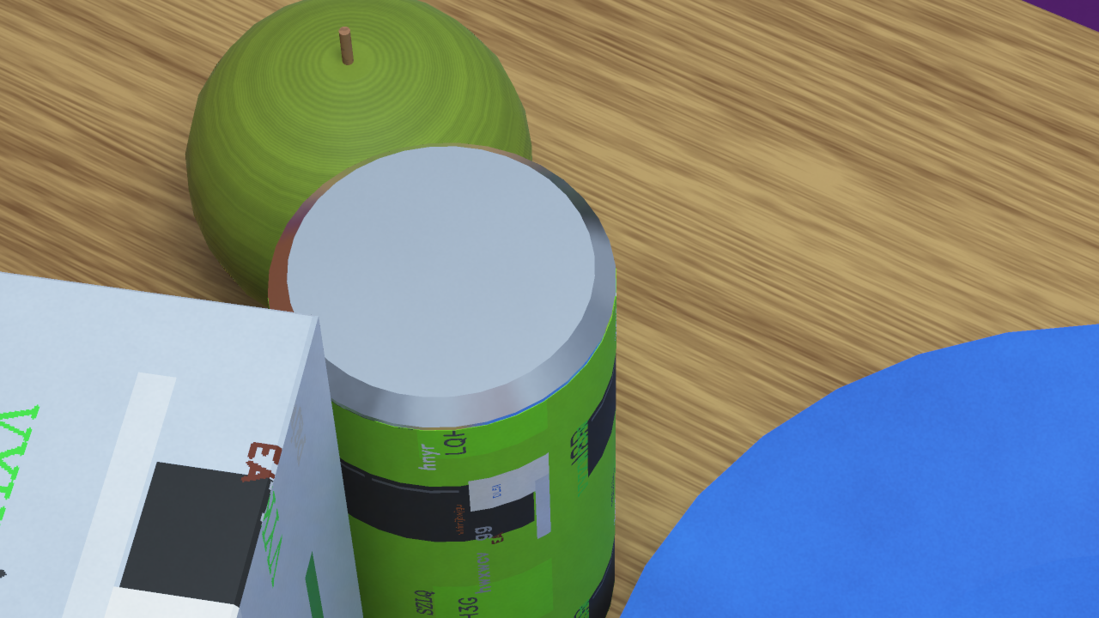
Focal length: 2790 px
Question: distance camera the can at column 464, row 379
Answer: Roughly 0.510 meters from the viewpoint.

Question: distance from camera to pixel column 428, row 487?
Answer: I'd estimate 0.527 meters.

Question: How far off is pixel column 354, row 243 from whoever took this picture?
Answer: Depth: 0.528 meters.

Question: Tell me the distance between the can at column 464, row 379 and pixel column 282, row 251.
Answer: approx 0.047 meters

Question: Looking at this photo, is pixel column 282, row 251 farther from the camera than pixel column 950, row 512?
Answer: Nope.

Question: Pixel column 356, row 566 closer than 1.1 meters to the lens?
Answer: Yep.

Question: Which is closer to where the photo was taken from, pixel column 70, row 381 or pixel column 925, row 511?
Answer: Pixel column 70, row 381, it seems.

